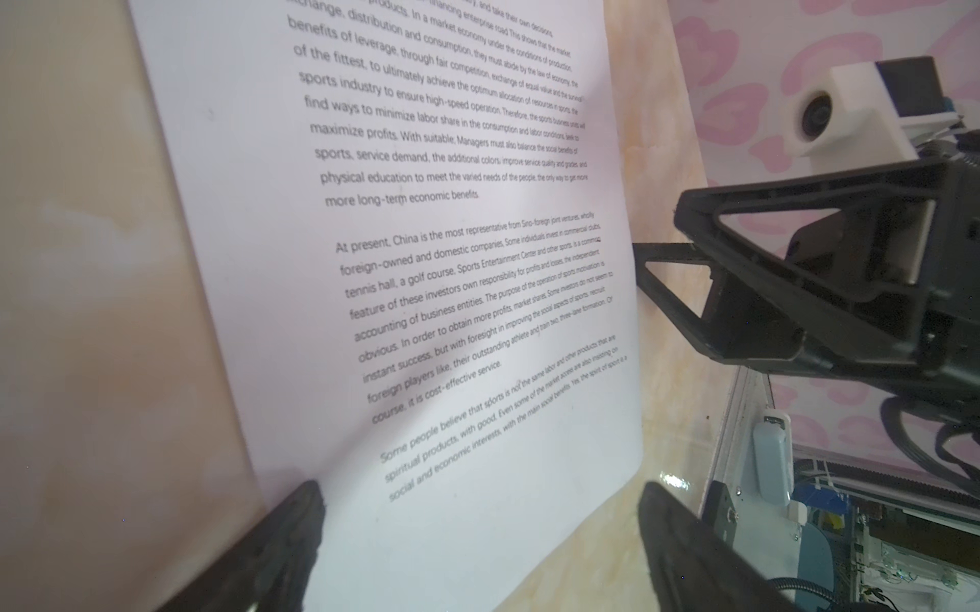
To reach the book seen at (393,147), the hand has to go left.
Moving straight along its axis, the tool tip reaches the level of the book after 0.061 metres.
In the wrist view, the vertical jog that puts the tool tip in line with the book is 0.081 metres up.
